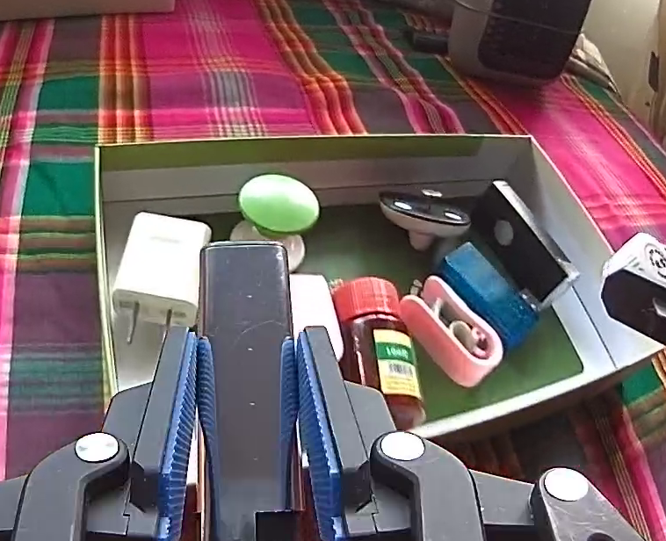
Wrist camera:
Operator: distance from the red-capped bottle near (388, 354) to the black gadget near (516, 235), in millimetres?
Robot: 117
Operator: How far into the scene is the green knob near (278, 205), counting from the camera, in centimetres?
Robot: 22.1
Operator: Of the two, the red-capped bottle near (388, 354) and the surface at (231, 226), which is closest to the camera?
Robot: red-capped bottle near (388, 354)
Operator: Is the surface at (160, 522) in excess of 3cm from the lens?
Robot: yes
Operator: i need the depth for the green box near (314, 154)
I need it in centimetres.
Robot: 25.5
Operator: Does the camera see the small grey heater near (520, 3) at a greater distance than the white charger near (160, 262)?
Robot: yes
